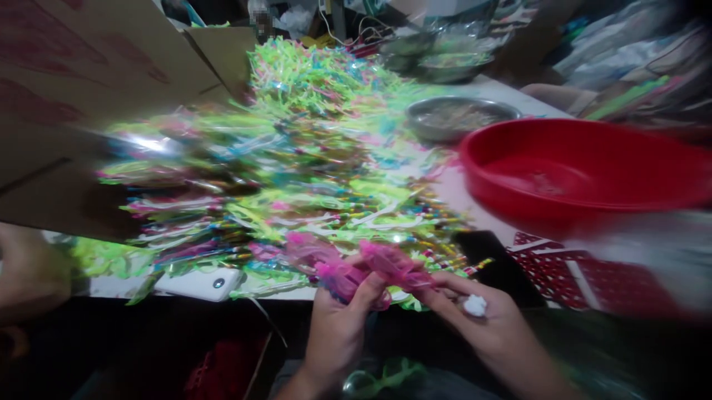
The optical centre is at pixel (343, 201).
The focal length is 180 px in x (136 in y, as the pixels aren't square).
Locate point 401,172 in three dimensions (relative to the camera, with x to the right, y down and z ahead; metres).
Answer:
(0.171, -0.114, 0.520)

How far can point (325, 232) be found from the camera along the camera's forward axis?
1.027ft

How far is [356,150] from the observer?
1.767 ft

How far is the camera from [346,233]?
312 mm

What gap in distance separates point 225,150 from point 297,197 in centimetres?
16.6

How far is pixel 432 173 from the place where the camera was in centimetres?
51.4

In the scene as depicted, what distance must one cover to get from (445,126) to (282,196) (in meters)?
0.618

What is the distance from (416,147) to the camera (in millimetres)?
615

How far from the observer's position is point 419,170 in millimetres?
522

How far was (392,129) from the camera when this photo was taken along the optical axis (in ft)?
2.315

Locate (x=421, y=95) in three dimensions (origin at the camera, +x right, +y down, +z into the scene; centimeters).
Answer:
(38.5, -69.5, 87.1)

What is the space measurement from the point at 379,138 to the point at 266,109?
1.698 feet

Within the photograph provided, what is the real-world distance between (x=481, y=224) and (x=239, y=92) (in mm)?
1093

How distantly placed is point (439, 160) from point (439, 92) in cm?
74.0

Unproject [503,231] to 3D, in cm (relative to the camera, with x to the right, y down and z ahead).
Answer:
(33.8, 8.5, 37.2)

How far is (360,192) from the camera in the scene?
343 millimetres

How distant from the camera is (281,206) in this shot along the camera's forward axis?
0.310 metres

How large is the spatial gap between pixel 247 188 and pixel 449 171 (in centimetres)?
53.6
